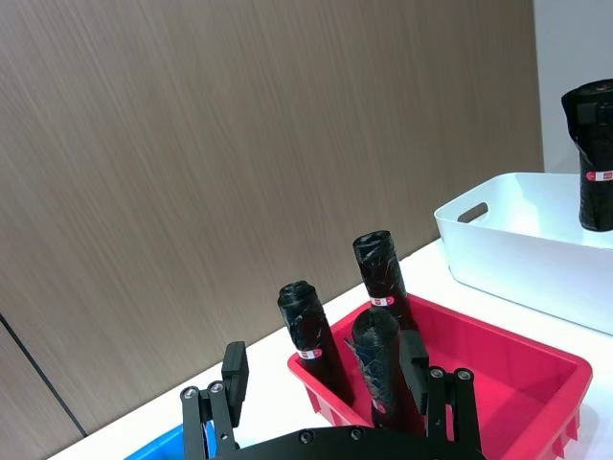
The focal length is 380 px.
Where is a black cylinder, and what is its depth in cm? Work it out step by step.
Location: (299, 302)
Edges: (298, 352), (332, 339)
Size in pixels = sqrt((332 - 298)^2 + (352 - 339)^2) = 36 px
Physical size: about 3.8 cm
Distance = focal length * physical size / size in pixels = 380 * 3.8 / 36 = 40.1 cm
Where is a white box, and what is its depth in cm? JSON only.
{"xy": [527, 253], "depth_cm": 44.6}
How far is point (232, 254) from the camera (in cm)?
56.4
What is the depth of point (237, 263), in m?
0.570
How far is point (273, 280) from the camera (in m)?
0.603
